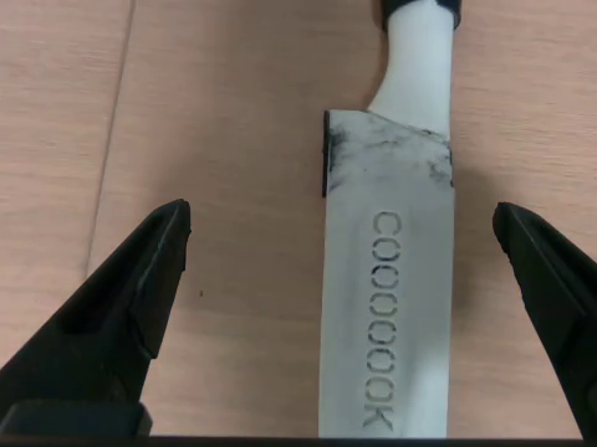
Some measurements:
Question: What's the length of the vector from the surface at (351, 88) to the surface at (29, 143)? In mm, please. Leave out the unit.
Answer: 138

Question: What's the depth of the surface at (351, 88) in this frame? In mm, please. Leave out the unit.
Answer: 171

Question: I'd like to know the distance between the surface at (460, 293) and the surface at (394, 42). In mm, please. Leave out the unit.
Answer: 102

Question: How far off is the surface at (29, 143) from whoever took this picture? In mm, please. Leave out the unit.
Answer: 173

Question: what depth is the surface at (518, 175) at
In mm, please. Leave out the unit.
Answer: 162

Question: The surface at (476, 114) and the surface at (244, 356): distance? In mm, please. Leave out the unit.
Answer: 137

